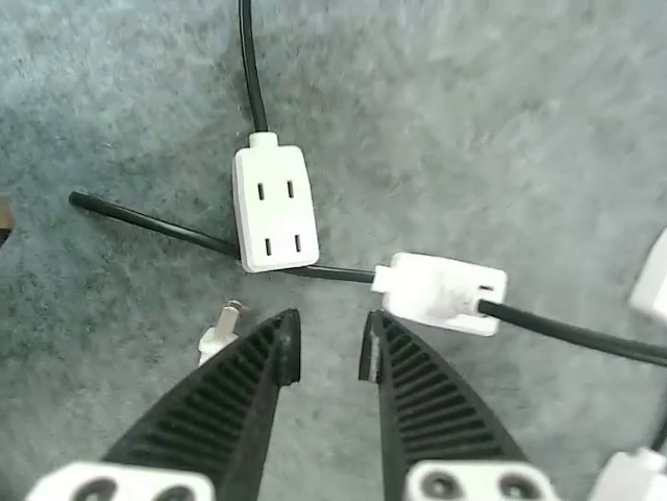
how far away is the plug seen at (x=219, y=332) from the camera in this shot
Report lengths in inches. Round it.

Maybe 8 inches.

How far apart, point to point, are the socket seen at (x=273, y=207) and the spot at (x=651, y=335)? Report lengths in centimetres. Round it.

It's about 20 centimetres.

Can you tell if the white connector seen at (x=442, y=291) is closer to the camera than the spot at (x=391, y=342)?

No.

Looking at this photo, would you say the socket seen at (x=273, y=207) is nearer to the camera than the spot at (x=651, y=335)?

Yes.

